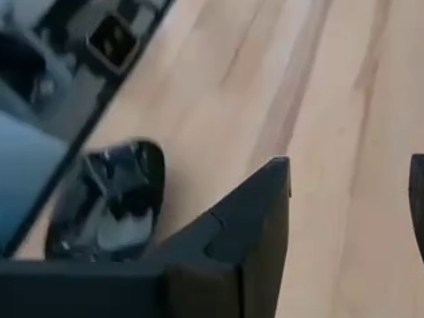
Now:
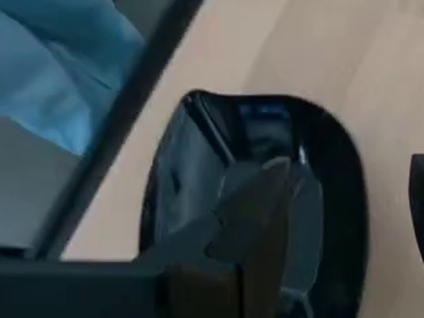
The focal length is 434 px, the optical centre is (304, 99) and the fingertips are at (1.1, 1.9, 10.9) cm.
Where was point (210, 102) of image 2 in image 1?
[98, 159]
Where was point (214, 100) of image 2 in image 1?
[101, 157]
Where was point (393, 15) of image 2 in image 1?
[201, 98]
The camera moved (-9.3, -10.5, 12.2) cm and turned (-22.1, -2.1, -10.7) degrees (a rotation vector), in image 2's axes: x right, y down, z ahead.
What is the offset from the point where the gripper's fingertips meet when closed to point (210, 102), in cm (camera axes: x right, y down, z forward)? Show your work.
Same point in image 1: (98, 159)
Lens distortion: small
Without the rotation = (98, 159) rotated by (22.1, 2.1, 10.7) degrees = (118, -49)
Parallax in y = -49 − 102 = -151 px
Pixels from centre = -49 − 99 = -148 px
Depth = (focal length × move down − pixels from centre × move ahead) / parallax = (434 × (-10.5) − (-148) × 12.2) / (-151) = (-4557 − (-1805.6)) / (-151) = -2751.4 / (-151) = 18.2 cm
Right of the camera = (x − centre x) × depth / focal length = (210 − 304) × 18.2 / 434 = -3.9 cm
Down from the camera = (y − centre y) × depth / focal length = (102 − 99) × 18.2 / 434 = 0.1 cm
Offset = (right, down, depth) − fingertips = (-3.9, 0.1, 18.2) − (1.1, 1.9, 10.9) = (-5.0, -1.8, 7.3) cm
Between the fingers? no
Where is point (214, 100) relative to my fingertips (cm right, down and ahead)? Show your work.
Same point in image 1: (101, 157)
Lens distortion: small
Without the rotation = (101, 157) rotated by (22.1, 2.1, 10.7) degrees = (121, -51)
Parallax in y = -51 − 100 = -151 px
Pixels from centre = -51 − 99 = -150 px
Depth = (focal length × move down − pixels from centre × move ahead) / parallax = (434 × (-10.5) − (-150) × 12.2) / (-151) = (-4557 − (-1830)) / (-151) = -2727 / (-151) = 18.1 cm
Right of the camera = (x − centre x) × depth / focal length = (214 − 304) × 18.1 / 434 = -3.8 cm
Down from the camera = (y − centre y) × depth / focal length = (100 − 99) × 18.1 / 434 = 0.0 cm
Offset = (right, down, depth) − fingertips = (-3.8, 0.0, 18.1) − (1.1, 1.9, 10.9) = (-4.9, -1.9, 7.2) cm
Between the fingers? no
